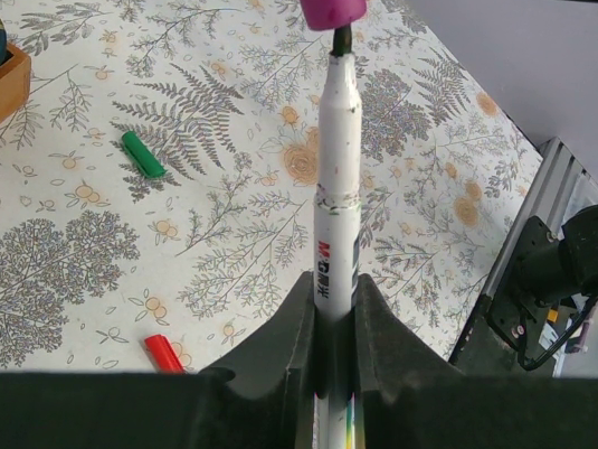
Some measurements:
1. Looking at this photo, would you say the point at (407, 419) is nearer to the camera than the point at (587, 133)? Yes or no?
yes
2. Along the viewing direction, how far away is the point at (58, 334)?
32.0 cm
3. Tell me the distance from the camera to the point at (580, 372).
54.7 cm
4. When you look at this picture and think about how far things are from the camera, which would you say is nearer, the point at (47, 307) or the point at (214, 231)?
the point at (47, 307)
